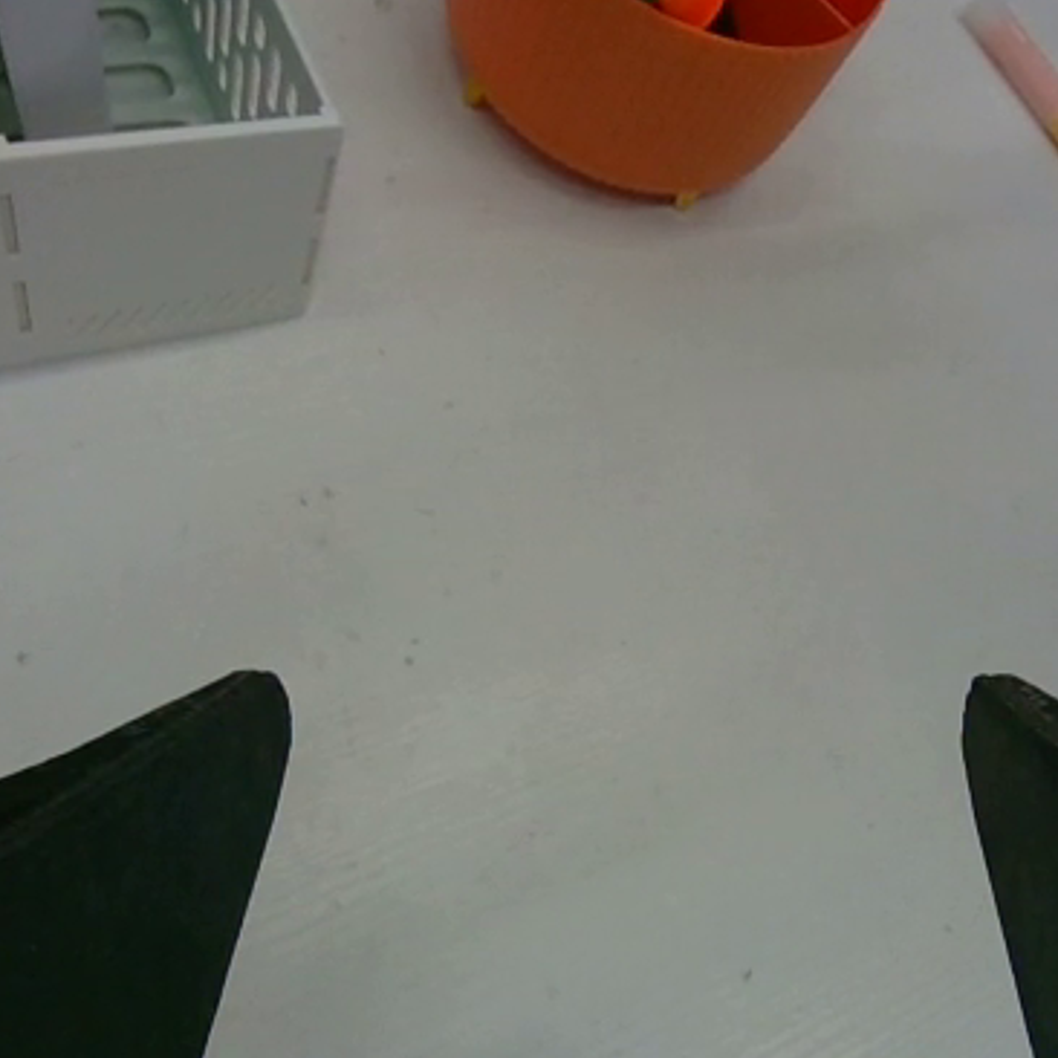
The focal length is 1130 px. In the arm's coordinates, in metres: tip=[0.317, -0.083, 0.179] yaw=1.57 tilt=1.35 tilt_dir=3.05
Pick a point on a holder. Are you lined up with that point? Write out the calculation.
Holder: at (654, 108)
Where the gripper would land if lowered straight down: (387, 913)
Gap right in the image ~ 0.051 m
Gap up in the image ~ 0.251 m
Image right, in the arm's axes = (cos(yaw), sin(yaw)) = (cos(1.57), sin(1.57)) = (0.001, 1.000)
Image up, in the arm's axes = (-sin(yaw), cos(yaw)) = (-1.000, 0.001)
Move = gap right * image right + gap up * image up = 0.051 * (0.001, 1.000) + 0.251 * (-1.000, 0.001) = (-0.251, 0.051) m
New position = tip + move = (0.317, -0.083) + (-0.251, 0.051) = (0.066, -0.032) m
Length of the move = sqrt((-0.251)**2 + 0.051**2) = 0.256 m
Lined up (within 0.02 m)? 0.256 >= 0.02, so no
